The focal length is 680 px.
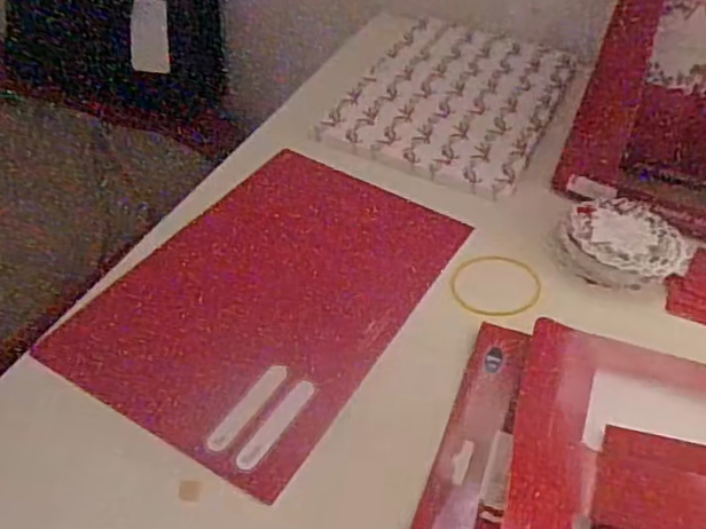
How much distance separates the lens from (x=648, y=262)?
1.499 feet

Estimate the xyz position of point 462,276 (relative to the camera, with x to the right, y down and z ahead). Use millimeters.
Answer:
(75, 8, 465)

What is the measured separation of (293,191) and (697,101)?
308 mm

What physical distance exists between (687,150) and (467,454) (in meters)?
0.311

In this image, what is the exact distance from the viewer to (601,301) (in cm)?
46.6

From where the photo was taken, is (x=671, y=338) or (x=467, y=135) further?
(x=467, y=135)

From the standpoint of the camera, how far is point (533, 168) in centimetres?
56.0

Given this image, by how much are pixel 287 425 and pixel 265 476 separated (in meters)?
0.036

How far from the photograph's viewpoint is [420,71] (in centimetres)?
65.4

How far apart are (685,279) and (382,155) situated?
0.245 metres

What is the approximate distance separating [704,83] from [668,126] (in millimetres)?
38

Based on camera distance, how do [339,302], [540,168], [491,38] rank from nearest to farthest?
[339,302] → [540,168] → [491,38]

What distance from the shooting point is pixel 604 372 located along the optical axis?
0.396 meters

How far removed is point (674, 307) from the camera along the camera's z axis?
465mm

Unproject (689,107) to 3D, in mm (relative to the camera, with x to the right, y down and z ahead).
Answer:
(252, -118, 509)

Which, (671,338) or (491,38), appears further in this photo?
(491,38)

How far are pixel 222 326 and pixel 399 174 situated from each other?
0.199 m

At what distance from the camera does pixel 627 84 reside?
50.9 centimetres

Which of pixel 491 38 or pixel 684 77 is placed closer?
pixel 684 77

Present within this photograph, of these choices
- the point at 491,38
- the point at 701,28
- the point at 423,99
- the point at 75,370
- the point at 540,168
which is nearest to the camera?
the point at 75,370

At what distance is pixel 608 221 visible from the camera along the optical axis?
484 millimetres

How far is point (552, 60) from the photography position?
69.7 centimetres

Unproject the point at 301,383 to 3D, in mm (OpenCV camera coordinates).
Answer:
(-30, 69, 395)
